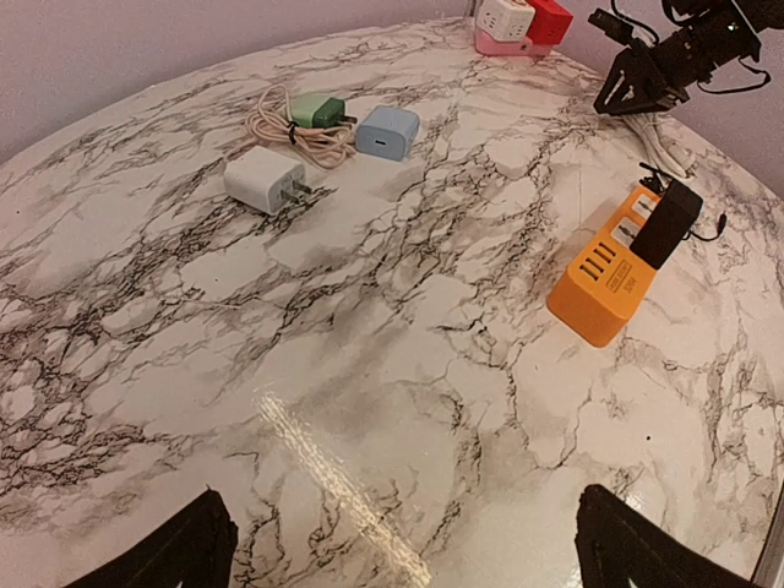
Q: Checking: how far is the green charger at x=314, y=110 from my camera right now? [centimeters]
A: 31.3
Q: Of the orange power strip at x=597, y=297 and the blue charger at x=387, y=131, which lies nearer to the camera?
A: orange power strip
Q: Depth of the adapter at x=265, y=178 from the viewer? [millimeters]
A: 254
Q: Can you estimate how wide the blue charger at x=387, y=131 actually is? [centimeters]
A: 4.5
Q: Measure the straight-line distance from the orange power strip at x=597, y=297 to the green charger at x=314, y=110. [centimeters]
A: 25.8
